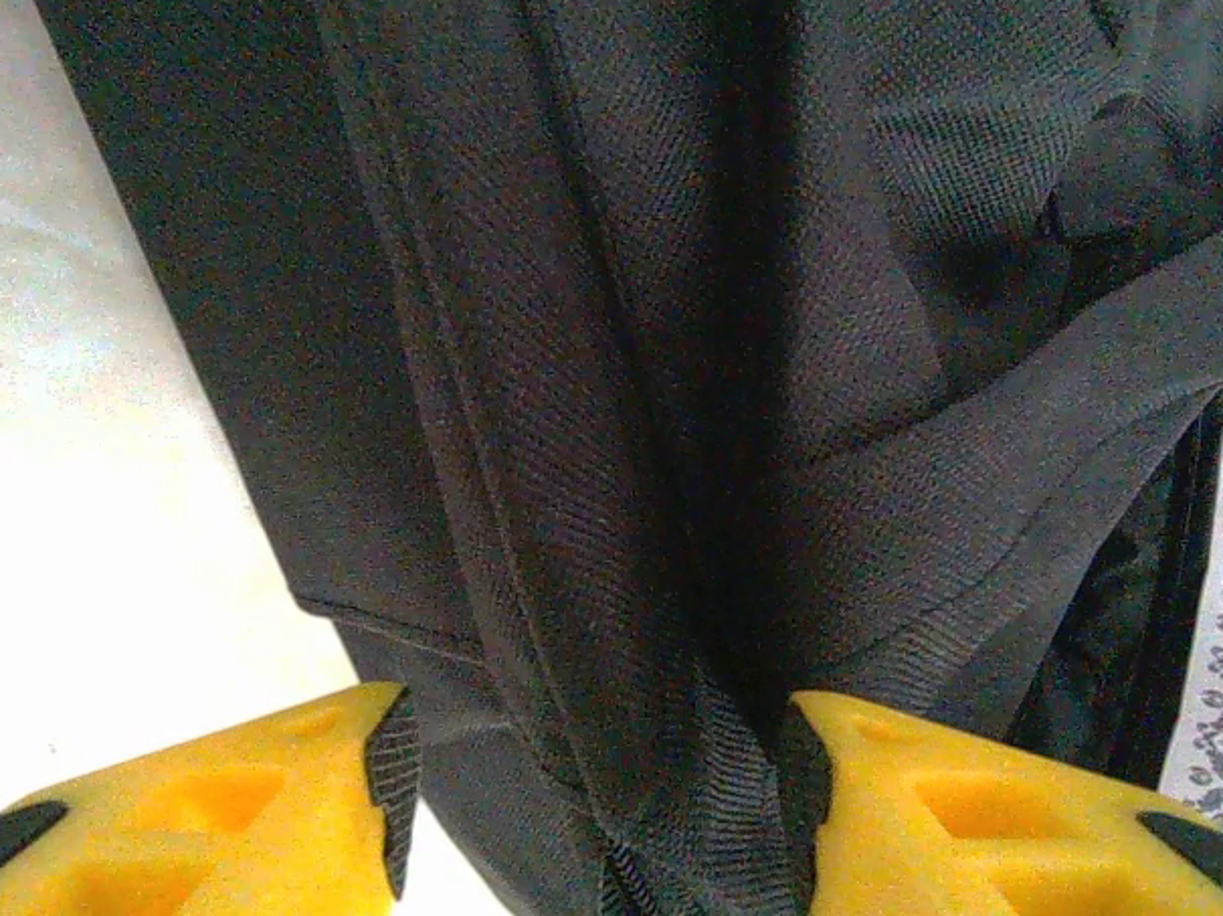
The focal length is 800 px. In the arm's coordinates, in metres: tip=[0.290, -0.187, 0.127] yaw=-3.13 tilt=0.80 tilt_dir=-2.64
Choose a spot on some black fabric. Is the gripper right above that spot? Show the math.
Black fabric: at (698, 334)
Going straight down, the gripper lands at: (599, 727)
Error right in the image ≈ 0.019 m
Error up in the image ≈ 0.047 m
Image right, in the arm's axes = (cos(yaw), sin(yaw)) = (cos(-3.13), sin(-3.13)) = (-1.000, -0.012)
Image up, in the arm's axes = (-sin(yaw), cos(yaw)) = (0.012, -1.000)
Move = error right · image right + error up · image up = 0.019 · (-1.000, -0.012) + 0.047 · (0.012, -1.000) = (-0.018, -0.047) m
Goal = tip + move = (0.290, -0.187) + (-0.018, -0.047) = (0.272, -0.234) m
Length of the move = √((-0.018)² + (-0.047)²) = 0.050 m
Lined up (within 0.02 m)? 0.050 ≥ 0.02, so no
